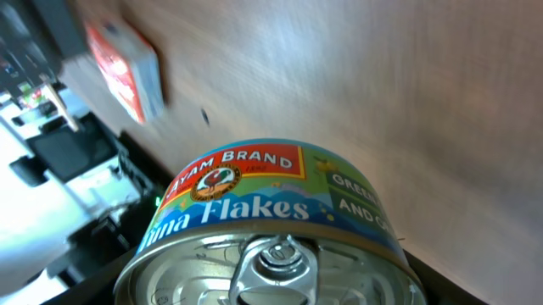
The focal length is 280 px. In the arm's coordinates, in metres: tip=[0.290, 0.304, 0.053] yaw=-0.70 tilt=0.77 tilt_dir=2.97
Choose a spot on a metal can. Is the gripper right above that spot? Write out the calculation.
Metal can: pixel (270, 234)
Where the gripper would land: (357, 151)
Gap right in the picture: about 0.011 m (measured in the arm's xy plane; from this camera angle, the point appears left of the landing spot)
Gap up in the picture: about 0.042 m (measured in the arm's xy plane; from this camera angle, the point appears below the landing spot)
Picture right, in the arm's axes = (cos(yaw), sin(yaw)) = (cos(-0.70), sin(-0.70)) = (0.765, -0.644)
Picture up, in the arm's axes = (-sin(yaw), cos(yaw)) = (0.644, 0.765)
Move = gap right * picture right + gap up * picture up = 0.011 * (0.765, -0.644) + 0.042 * (0.644, 0.765) = (0.035, 0.025) m
New position = tip + move = (0.290, 0.304) + (0.035, 0.025) = (0.325, 0.329) m
Length of the move = sqrt(0.035^2 + 0.025^2) = 0.043 m
Lined up (within 0.02 m)? 0.043 >= 0.02, so no
